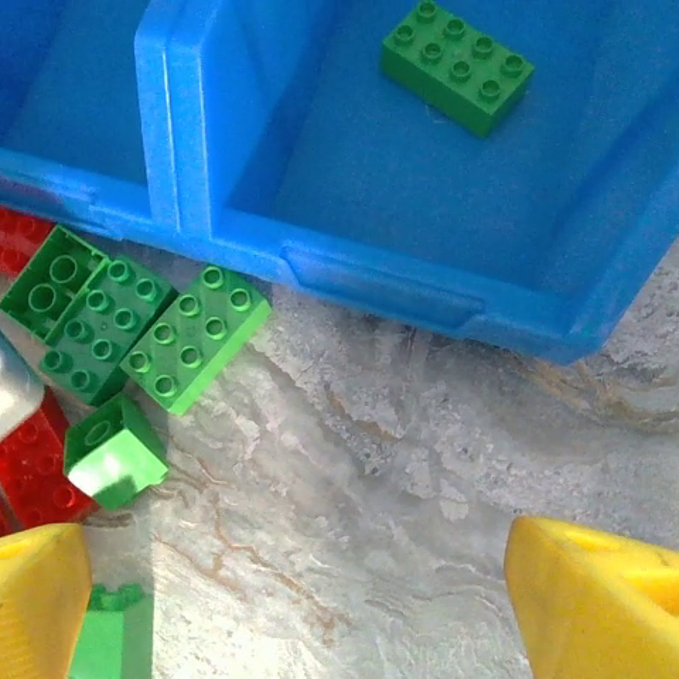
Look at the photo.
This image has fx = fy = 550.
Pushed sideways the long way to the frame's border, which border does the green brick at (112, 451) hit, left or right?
right
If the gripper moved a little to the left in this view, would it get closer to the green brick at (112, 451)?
yes
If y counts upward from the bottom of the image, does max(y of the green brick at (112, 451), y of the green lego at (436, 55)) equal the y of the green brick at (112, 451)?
no
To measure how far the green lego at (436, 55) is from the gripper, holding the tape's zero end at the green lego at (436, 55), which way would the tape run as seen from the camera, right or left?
left
